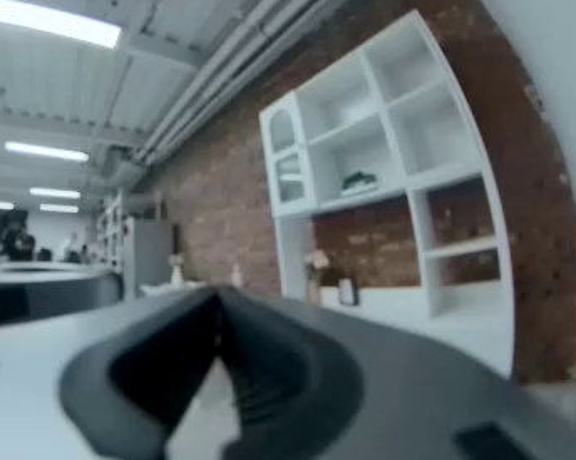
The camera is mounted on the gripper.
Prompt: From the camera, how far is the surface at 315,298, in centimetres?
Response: 150.0 cm

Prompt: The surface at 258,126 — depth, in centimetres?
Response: 193.2 cm

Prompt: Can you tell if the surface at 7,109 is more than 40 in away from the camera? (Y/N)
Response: Y

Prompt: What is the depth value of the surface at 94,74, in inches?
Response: 68.1 in

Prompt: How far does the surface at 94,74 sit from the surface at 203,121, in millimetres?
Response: 1337 mm

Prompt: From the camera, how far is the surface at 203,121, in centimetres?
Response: 257.1 cm

